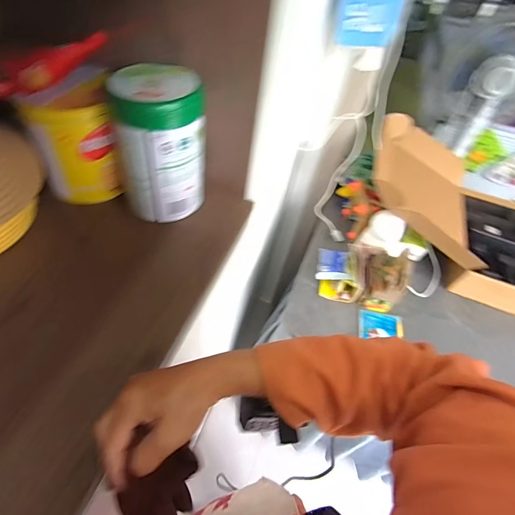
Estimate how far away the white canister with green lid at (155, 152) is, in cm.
50.1
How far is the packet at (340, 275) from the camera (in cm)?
82.1
